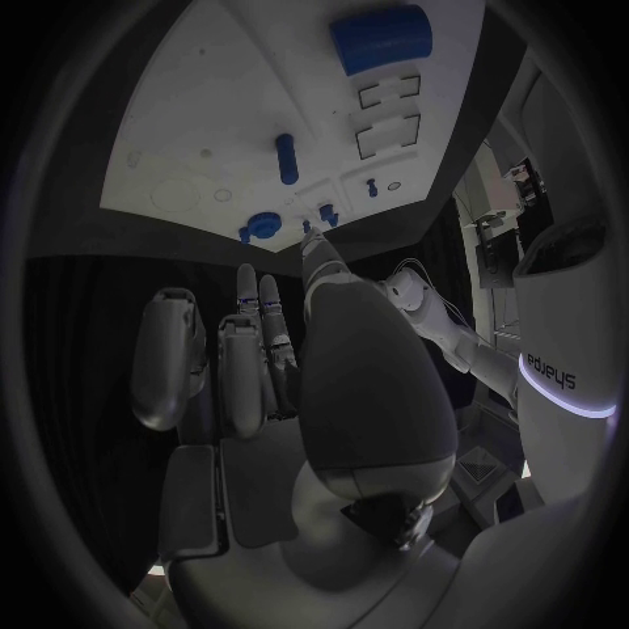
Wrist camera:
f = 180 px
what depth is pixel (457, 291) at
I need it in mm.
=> 1069 millimeters.
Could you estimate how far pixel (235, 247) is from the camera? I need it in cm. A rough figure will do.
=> 36 centimeters.
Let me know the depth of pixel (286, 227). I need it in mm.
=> 334 millimeters.
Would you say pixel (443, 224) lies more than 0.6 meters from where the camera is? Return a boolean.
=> True
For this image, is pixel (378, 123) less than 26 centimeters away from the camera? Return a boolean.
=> True
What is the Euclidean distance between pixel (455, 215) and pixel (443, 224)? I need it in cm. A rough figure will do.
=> 13 centimeters.
